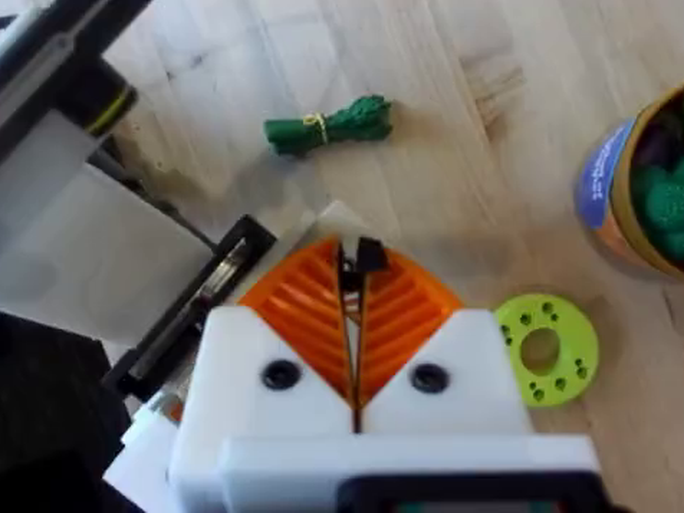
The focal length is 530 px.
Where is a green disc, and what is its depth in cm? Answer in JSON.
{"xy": [546, 345], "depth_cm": 42.7}
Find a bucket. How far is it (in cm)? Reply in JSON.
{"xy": [683, 174], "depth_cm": 34.7}
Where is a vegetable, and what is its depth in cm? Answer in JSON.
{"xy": [326, 127], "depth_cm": 41.1}
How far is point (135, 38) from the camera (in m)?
0.44
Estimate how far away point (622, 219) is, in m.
0.35
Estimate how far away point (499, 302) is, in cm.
43.2
